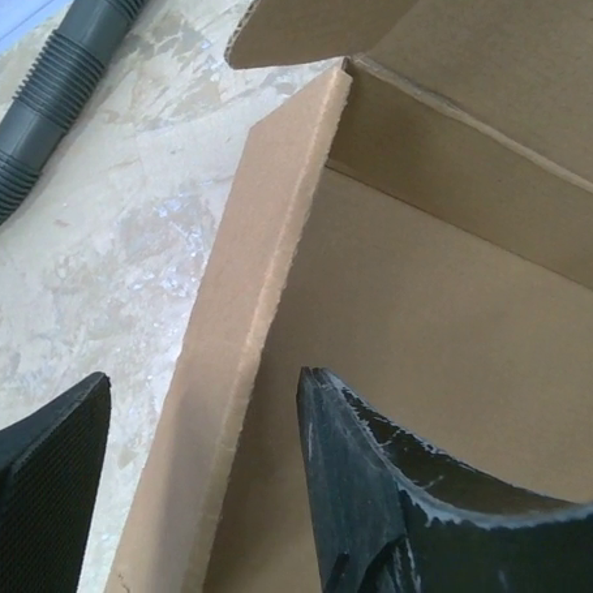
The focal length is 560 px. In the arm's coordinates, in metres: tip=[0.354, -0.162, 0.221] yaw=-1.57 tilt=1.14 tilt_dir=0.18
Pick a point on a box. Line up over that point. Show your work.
Box: pixel (499, 248)
Spot straight below the gripper: (211, 377)
Offset right in the image ≈ 0.083 m
Offset up in the image ≈ 0.062 m
Image right, in the arm's axes = (cos(yaw), sin(yaw)) = (cos(-1.57), sin(-1.57)) = (0.001, -1.000)
Image up, in the arm's axes = (-sin(yaw), cos(yaw)) = (1.000, 0.001)
Move = offset right * image right + offset up * image up = 0.083 * (0.001, -1.000) + 0.062 * (1.000, 0.001) = (0.062, -0.083) m
New position = tip + move = (0.354, -0.162) + (0.062, -0.083) = (0.416, -0.245) m
Distance to move = sqrt(0.062^2 + (-0.083)^2) = 0.104 m
Lined up to begin with (within 0.02 m)? 0.104 >= 0.02, so no
